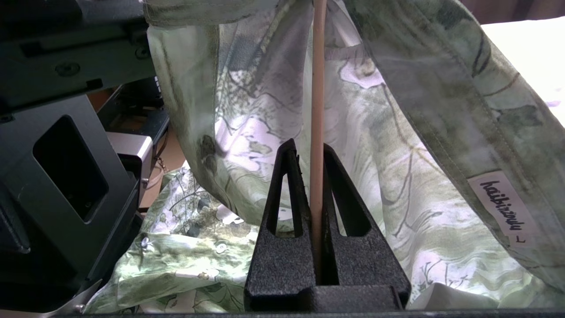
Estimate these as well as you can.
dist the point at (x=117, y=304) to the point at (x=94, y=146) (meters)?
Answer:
Roughly 0.20 m.
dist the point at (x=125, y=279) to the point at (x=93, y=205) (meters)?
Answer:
Roughly 0.14 m.
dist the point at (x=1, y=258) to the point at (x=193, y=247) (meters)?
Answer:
Roughly 0.24 m.
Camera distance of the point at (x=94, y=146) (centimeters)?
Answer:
That's 37 cm.
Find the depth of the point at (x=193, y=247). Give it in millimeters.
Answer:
About 346 mm.
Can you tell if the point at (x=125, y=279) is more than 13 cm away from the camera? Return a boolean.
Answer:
True
